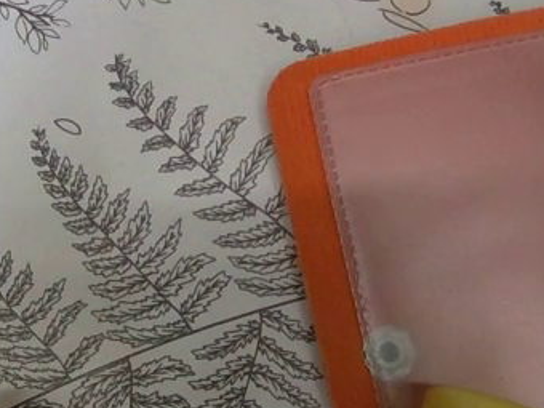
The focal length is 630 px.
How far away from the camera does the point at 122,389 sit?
10.0 cm

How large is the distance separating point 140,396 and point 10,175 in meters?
0.044

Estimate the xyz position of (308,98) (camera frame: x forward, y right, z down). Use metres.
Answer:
(0.112, 0.006, -0.019)

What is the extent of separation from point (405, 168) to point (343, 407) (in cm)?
4.0

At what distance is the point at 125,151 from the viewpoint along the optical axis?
0.357ft

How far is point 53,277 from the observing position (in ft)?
0.337

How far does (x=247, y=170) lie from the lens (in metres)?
0.110

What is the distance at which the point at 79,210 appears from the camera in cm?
10.6

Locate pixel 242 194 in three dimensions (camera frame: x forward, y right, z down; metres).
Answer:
(0.109, -0.005, -0.002)

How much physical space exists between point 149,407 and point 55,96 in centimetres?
5.7

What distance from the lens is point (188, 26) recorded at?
11.5 centimetres

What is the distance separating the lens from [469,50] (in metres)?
0.114

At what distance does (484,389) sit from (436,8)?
0.068 metres

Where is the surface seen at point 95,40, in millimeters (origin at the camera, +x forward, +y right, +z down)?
(113, -33, -30)

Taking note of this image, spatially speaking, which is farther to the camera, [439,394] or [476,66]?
[476,66]

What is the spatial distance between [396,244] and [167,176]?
0.133 feet

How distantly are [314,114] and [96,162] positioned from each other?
0.129ft

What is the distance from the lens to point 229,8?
0.117 m

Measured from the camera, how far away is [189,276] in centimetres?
10.5

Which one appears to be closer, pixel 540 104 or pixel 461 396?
pixel 461 396
